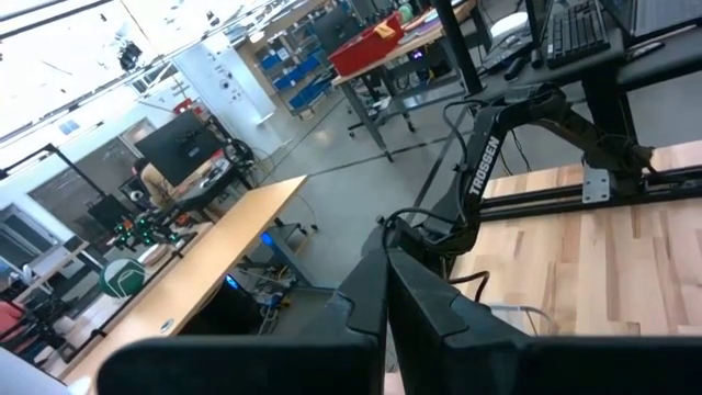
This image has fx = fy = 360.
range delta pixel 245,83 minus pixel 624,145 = 444 cm
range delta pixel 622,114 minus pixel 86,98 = -268 cm
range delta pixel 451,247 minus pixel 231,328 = -199 cm
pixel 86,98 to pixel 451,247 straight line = 454 cm
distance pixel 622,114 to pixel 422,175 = 201 cm
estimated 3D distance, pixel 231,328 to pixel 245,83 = 374 cm
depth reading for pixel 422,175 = 304 cm
